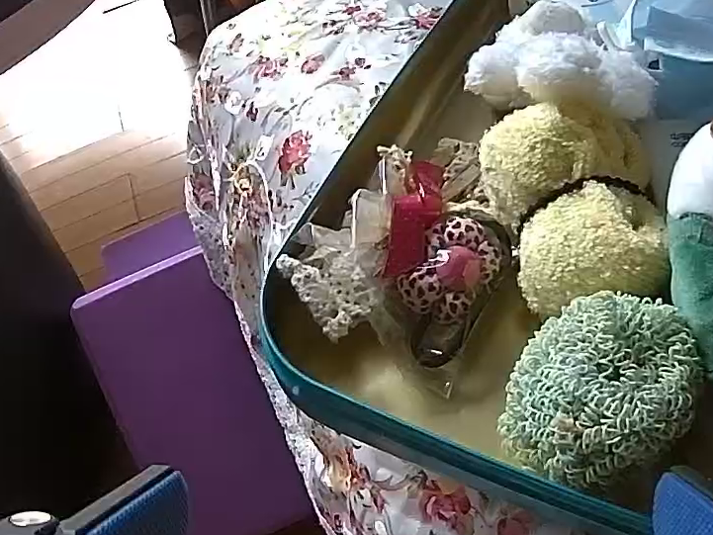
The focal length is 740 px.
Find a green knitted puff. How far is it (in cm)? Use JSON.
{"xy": [601, 391], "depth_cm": 19.0}
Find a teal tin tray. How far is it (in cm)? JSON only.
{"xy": [389, 386], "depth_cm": 24.7}
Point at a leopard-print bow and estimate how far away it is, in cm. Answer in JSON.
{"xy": [448, 262], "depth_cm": 24.7}
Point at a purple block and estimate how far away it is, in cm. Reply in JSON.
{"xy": [181, 371], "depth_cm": 51.1}
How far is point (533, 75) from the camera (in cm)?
23.5
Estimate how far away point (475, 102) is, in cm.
32.2
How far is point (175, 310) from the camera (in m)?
0.512
